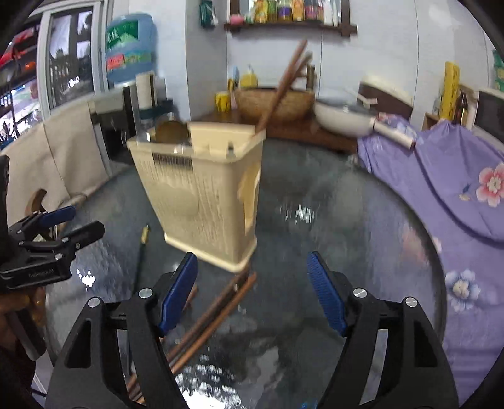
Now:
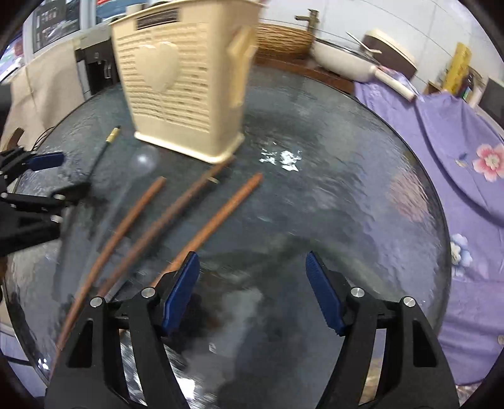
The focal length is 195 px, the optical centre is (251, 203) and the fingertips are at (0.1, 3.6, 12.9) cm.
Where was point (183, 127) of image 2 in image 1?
[207, 244]
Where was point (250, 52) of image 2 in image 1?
[257, 178]
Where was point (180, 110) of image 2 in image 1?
[203, 232]
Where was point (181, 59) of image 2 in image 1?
[199, 198]
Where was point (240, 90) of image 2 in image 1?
[251, 212]
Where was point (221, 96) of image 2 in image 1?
[236, 227]
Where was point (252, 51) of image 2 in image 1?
[259, 176]
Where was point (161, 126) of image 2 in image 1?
[188, 236]
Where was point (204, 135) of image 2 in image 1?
[225, 251]
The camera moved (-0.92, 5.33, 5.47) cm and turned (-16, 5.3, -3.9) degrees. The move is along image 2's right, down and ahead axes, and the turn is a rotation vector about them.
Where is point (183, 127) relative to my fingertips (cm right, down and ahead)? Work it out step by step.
Match in image 1: (207, 244)
Lens distortion: too large to triangulate
Depth by eye ~ 17.0 cm
Right of the camera ~ -6.6 cm
Down from the camera ~ -7.3 cm
From the fingertips = (right, down, depth) - fingertips = (-6.6, -7.3, 17.0) - (0.1, 3.6, 12.9) = (-6.7, -10.9, 4.1) cm
Would the fingertips close on that exact spot? no
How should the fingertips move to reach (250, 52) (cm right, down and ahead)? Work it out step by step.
Match in image 1: (257, 178)
Lens distortion: too large to triangulate
Depth by eye ~ 13.2 cm
Right of the camera ~ -0.1 cm
Down from the camera ~ -13.2 cm
From the fingertips = (right, down, depth) - fingertips = (-0.1, -13.2, 13.2) - (0.1, 3.6, 12.9) = (-0.2, -16.8, 0.3) cm
Would the fingertips close on that exact spot? no
